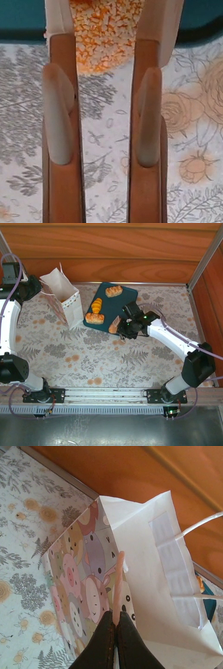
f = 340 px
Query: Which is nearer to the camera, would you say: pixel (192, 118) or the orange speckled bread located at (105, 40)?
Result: the orange speckled bread located at (105, 40)
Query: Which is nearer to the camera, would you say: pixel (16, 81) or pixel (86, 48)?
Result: pixel (86, 48)
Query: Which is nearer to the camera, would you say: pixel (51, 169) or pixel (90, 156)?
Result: pixel (51, 169)
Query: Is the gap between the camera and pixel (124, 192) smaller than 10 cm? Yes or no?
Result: no
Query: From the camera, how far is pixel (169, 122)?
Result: approx. 21.9 cm
